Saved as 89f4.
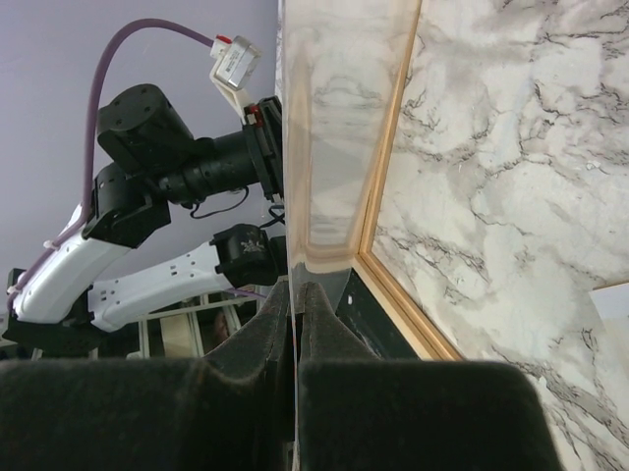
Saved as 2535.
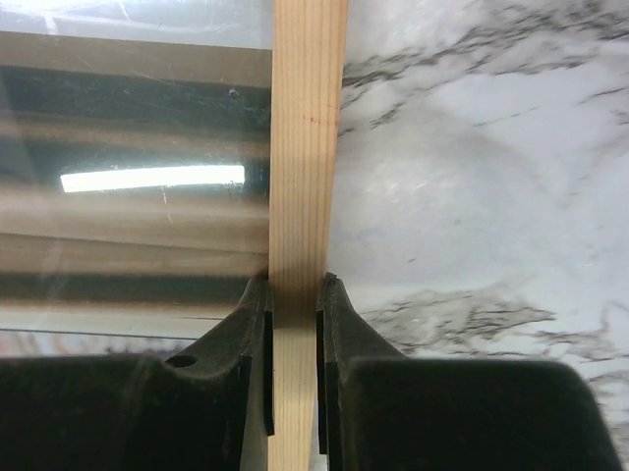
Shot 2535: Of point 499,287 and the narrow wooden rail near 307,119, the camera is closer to the narrow wooden rail near 307,119.
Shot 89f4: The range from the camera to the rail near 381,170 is 404 mm.
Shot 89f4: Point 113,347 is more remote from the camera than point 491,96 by 2427 mm.
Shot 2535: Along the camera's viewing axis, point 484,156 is 140 mm out.
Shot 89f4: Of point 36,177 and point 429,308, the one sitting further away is point 36,177.
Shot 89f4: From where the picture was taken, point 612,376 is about 218 mm away.
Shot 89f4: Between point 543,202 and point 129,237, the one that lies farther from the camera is point 129,237.
